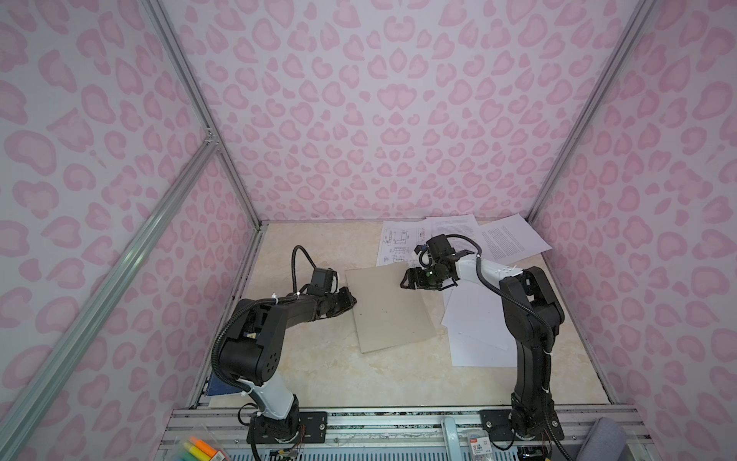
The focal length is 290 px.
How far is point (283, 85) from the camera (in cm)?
85.9
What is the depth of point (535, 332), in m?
0.540
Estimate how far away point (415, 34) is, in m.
0.775
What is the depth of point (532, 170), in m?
1.081
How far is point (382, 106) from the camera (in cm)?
91.4
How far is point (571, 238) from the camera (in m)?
1.025
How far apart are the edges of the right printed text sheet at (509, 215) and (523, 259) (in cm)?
21.6
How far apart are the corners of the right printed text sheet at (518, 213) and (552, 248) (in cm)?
20.5
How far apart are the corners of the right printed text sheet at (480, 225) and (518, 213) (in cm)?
19.3
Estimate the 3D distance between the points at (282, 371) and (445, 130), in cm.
92.2
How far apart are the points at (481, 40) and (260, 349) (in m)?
0.924
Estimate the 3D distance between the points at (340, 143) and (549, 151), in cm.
74.1
